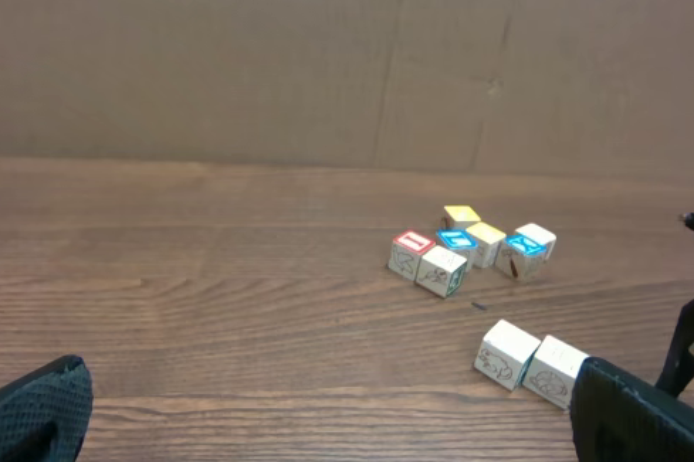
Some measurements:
From the tips of the fingers, how far is it to the whitish block at column 510, row 345? Around 25.9 centimeters
